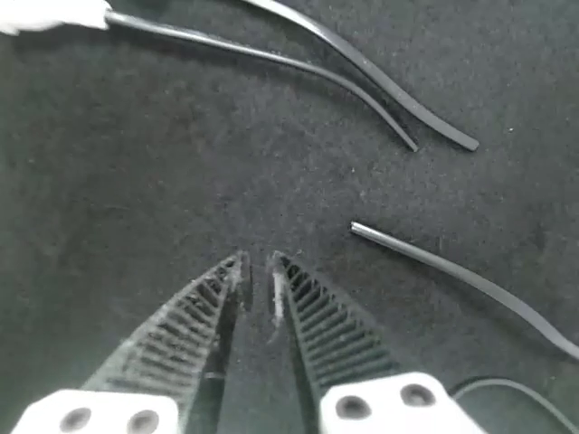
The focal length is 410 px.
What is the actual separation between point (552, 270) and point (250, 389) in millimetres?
131

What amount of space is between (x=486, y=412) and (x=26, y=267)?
19.2 cm

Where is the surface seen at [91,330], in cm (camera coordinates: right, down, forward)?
(-8.1, 4.4, 16.0)

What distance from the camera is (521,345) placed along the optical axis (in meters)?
0.167

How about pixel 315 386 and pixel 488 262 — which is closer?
pixel 315 386

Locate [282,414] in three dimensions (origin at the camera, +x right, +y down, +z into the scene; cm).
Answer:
(-0.6, 8.0, 16.5)

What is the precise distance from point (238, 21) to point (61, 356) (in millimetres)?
146

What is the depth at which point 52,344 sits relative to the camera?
0.160 meters

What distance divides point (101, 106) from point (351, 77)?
0.093 meters

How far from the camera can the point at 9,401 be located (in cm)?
16.2

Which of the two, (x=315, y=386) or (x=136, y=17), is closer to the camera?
(x=315, y=386)

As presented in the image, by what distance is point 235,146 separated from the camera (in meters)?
0.154

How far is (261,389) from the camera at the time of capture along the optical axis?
16.4 centimetres

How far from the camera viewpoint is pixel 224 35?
0.150 metres

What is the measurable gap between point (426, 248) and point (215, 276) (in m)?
0.086

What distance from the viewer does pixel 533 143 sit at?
16.0cm

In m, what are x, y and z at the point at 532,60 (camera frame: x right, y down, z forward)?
(0.089, -0.060, 0.156)

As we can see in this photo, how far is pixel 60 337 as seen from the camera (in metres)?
0.160

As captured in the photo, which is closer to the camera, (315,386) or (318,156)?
(315,386)

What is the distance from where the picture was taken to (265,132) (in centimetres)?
15.4

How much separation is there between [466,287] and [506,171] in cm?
4.8
